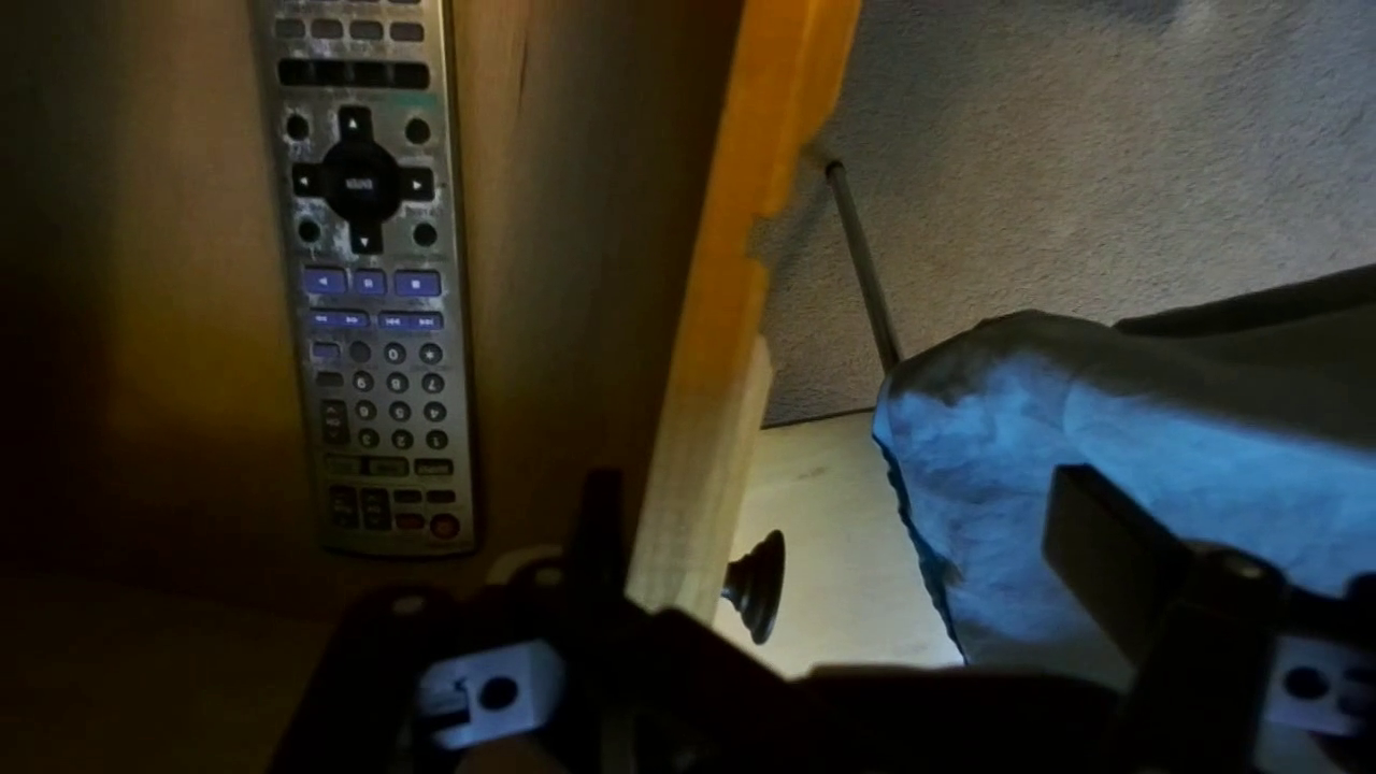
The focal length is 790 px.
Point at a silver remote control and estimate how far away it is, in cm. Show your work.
Position in the image: (375, 355)
Endpoints: (288, 282), (463, 271)
Apparent span = √((463 - 288)² + (282 - 271)²) = 175 px
Real span ≈ 5.3 cm
Depth = focal length · real span / apparent span = 790 · 5.3 / 175 = 23.9 cm
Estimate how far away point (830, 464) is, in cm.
46.8
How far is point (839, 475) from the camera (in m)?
0.470
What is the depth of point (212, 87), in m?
0.231
